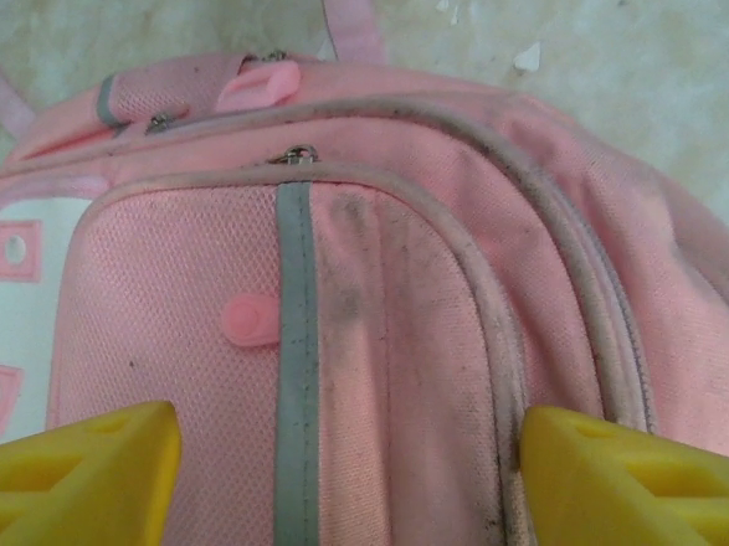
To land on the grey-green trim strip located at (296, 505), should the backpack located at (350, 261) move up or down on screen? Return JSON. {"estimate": "down"}
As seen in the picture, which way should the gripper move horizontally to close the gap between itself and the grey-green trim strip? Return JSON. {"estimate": "left"}
